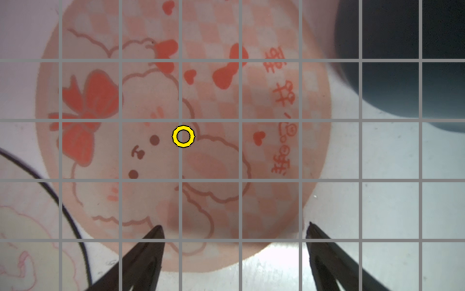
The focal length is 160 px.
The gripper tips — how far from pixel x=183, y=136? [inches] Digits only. 2.5
